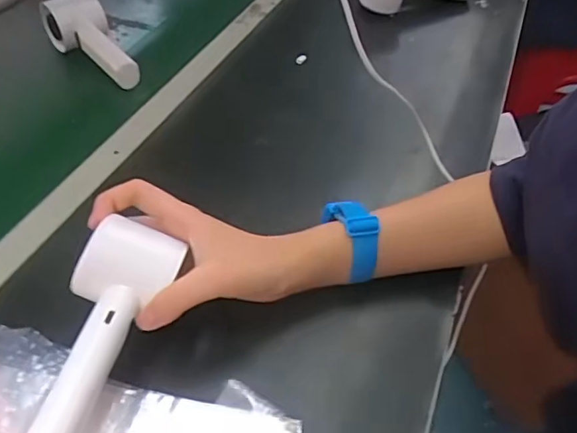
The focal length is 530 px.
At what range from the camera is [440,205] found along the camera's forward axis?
0.400 meters

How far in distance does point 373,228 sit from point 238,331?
0.120 m

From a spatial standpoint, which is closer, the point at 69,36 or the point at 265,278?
the point at 265,278

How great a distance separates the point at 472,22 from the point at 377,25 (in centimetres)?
12.8

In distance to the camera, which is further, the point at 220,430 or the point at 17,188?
the point at 17,188

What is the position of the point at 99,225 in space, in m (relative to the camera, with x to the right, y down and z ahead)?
(-0.118, 0.005, 0.331)

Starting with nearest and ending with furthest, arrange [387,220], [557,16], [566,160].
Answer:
[566,160]
[387,220]
[557,16]

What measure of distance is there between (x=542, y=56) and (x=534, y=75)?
45 mm

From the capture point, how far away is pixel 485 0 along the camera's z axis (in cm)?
70.5

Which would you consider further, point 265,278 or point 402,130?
point 402,130

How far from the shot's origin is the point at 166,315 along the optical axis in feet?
1.067

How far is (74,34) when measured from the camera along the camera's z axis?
1.869 feet

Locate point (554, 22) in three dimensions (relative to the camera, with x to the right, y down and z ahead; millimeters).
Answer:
(527, -384, 1029)

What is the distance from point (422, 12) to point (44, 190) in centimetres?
53.9

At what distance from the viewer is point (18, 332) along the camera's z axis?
0.361 metres

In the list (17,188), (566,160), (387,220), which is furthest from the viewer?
(17,188)

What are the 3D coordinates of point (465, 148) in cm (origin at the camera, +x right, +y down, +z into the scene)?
(18.2, -7.0, 54.1)

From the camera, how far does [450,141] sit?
539mm

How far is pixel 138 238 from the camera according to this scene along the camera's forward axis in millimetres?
341

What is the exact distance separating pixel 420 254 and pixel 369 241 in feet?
0.165

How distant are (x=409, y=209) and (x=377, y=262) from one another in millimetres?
46

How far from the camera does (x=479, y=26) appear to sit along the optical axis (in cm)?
68.0

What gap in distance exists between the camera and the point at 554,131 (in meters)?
0.310
